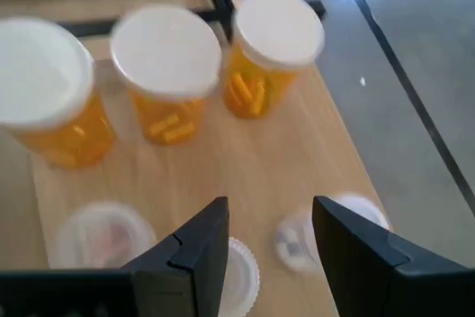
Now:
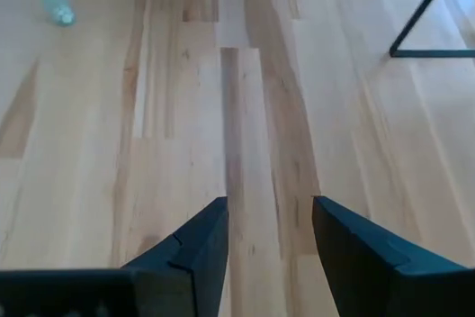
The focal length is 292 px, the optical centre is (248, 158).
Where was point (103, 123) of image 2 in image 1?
out of view
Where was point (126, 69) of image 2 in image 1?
out of view
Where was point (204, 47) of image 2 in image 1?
out of view
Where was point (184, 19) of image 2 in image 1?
out of view
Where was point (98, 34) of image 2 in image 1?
out of view
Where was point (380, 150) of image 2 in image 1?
hidden
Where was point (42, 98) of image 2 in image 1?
out of view
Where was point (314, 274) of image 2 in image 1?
out of view
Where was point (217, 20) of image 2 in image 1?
out of view
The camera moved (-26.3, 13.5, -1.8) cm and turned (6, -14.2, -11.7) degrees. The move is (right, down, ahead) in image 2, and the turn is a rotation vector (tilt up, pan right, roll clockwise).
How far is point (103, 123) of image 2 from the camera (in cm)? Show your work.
In image 1: out of view, so can't triangulate
Depth by eye: about 27.9 cm
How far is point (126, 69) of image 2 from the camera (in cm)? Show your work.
In image 1: out of view, so can't triangulate
Depth by eye: about 30.7 cm
